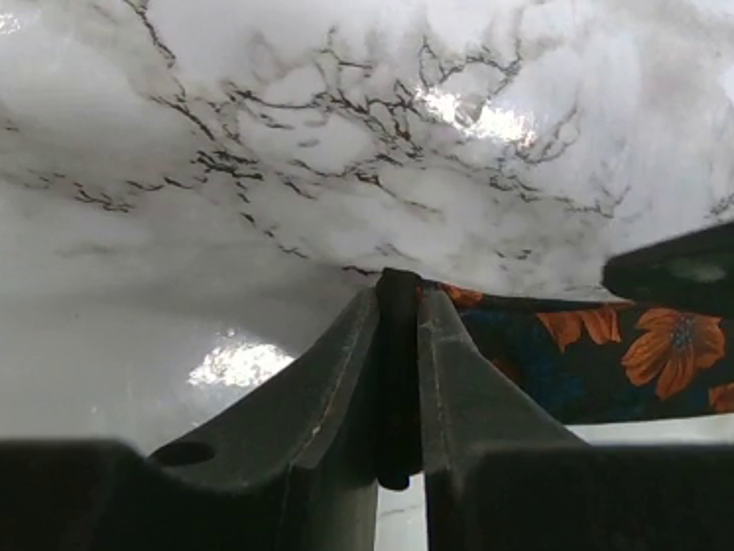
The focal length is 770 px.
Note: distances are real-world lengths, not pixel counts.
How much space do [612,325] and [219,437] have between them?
15.7 cm

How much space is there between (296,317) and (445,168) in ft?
0.17

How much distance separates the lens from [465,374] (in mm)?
101

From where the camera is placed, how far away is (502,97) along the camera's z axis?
19.7cm

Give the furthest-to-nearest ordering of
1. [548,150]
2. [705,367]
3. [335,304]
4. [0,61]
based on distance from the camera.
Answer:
[705,367] → [548,150] → [335,304] → [0,61]

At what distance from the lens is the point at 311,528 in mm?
73

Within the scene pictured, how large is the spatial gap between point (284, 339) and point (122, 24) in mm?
77

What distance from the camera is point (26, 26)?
5.73 inches

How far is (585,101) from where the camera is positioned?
21.0 cm

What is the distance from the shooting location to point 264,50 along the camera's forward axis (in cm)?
16.6

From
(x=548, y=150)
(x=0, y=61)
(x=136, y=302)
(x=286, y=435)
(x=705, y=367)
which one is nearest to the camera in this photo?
(x=286, y=435)

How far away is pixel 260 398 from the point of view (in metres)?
0.10

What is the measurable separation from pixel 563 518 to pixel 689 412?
0.778 feet

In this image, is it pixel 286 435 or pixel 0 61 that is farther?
pixel 0 61

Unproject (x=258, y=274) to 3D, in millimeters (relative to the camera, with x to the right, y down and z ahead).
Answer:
(-24, 0, 177)

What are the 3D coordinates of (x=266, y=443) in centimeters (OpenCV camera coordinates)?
(-1.0, 1.7, 8.0)

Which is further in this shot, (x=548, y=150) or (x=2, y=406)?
(x=548, y=150)

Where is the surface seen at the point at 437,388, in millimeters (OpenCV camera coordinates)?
(9, 14, 97)

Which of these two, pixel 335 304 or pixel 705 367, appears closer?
pixel 335 304

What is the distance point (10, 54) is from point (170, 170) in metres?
0.04

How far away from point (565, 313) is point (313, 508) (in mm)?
147

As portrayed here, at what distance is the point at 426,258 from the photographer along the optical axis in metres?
0.20

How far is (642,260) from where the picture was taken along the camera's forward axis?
178 mm
